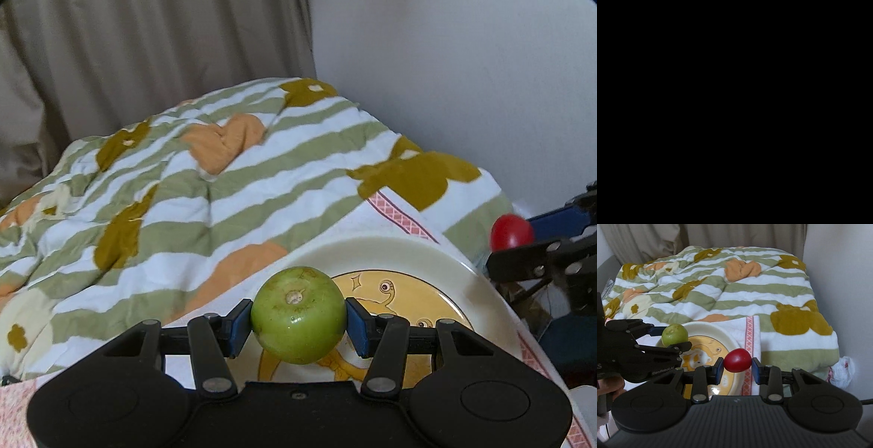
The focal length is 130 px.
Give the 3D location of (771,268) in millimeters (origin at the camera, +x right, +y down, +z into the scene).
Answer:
(212, -373, 705)

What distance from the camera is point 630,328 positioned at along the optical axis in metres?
0.161

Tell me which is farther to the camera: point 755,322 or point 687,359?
point 755,322

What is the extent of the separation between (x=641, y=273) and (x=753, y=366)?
114.7 cm

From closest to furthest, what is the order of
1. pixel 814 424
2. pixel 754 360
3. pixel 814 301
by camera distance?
pixel 814 424
pixel 754 360
pixel 814 301

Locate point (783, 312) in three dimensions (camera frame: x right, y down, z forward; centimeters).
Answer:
(16.4, -6.0, 43.1)

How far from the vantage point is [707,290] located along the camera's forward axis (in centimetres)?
60.1

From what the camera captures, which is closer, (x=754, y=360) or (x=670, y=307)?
(x=754, y=360)

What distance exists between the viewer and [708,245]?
108.1cm

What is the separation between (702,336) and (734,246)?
1162 mm

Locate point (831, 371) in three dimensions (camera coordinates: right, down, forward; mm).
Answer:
(446, 197, 461)

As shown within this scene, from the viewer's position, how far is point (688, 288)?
64.5 centimetres

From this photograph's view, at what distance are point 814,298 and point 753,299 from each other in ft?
0.968

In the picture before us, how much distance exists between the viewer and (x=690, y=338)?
10.59 inches

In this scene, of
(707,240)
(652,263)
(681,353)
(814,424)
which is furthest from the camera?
(707,240)

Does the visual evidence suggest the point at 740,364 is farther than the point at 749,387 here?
No

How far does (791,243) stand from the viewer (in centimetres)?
95.4

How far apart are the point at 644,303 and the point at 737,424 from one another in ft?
2.823

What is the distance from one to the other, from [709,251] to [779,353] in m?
0.997

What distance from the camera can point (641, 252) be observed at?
36.53 inches

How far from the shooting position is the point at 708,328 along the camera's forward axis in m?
0.260

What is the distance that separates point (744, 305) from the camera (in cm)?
54.8

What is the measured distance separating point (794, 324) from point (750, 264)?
506 mm
